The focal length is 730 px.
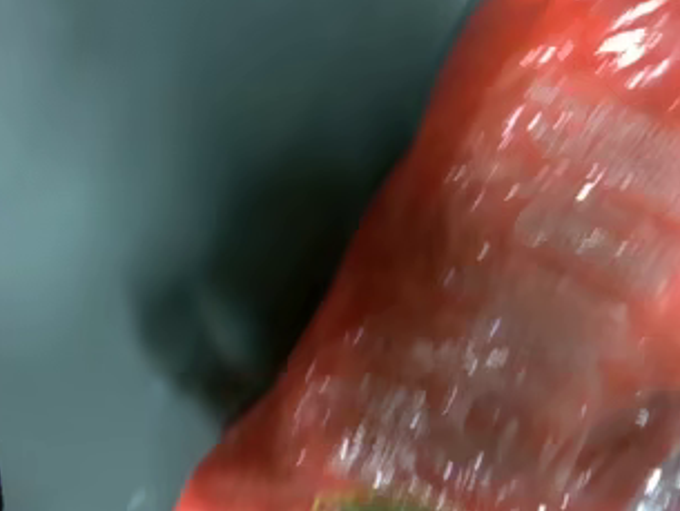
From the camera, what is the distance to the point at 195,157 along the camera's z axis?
0.387 ft

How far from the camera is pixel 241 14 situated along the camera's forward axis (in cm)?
10.9

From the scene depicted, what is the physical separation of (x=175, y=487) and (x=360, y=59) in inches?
3.53

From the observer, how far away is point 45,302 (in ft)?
0.412

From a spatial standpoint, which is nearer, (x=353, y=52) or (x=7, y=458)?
(x=353, y=52)

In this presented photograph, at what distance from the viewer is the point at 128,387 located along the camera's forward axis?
13.5 cm

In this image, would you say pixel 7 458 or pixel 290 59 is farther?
pixel 7 458

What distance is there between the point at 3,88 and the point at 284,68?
0.140ft

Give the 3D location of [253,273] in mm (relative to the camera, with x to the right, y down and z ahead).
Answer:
(-15, 3, 128)

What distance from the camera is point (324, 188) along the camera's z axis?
0.404 feet

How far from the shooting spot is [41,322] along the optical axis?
0.127 m

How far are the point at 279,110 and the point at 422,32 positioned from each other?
0.026m

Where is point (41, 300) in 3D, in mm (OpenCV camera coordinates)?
(-51, 7, 125)

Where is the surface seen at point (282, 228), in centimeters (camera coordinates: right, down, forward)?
(-1.0, -0.5, 12.6)

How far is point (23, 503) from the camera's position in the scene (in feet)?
0.466

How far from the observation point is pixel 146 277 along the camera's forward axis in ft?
0.414

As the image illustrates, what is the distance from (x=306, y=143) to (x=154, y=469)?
0.071 metres

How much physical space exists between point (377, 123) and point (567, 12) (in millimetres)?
35

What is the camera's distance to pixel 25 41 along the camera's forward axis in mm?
107
